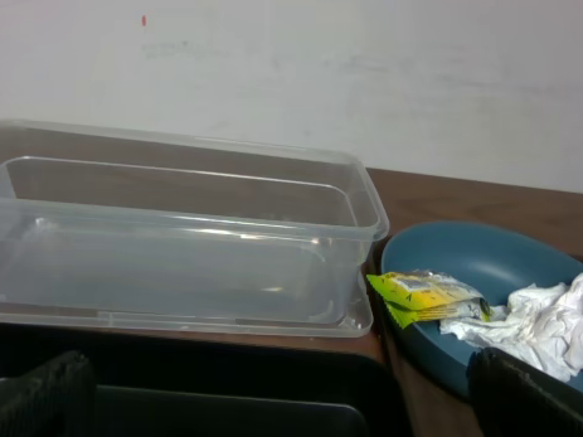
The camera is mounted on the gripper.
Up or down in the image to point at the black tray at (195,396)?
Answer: Down.
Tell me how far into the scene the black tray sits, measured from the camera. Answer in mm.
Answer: Approx. 267 mm.
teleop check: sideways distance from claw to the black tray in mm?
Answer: 54 mm to the left.
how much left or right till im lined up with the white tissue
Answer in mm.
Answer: 206 mm to the right.
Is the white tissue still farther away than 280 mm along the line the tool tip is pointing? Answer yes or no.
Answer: No.
